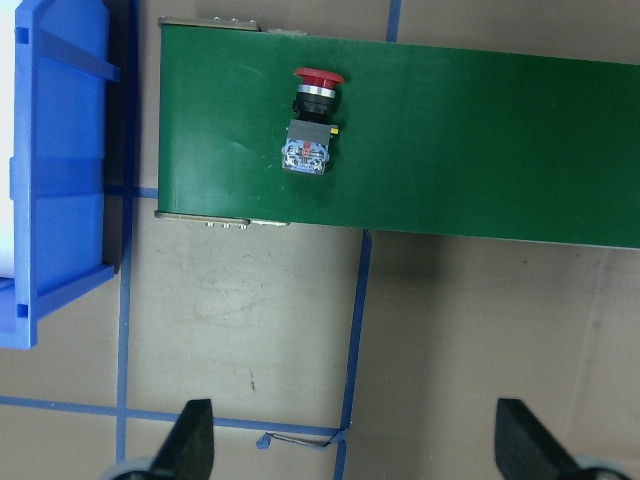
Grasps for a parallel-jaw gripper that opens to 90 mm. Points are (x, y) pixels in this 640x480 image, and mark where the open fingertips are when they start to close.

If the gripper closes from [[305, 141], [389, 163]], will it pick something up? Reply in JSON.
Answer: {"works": false, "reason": "finger_hits_object"}

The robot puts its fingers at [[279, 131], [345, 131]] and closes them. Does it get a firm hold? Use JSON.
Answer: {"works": true}

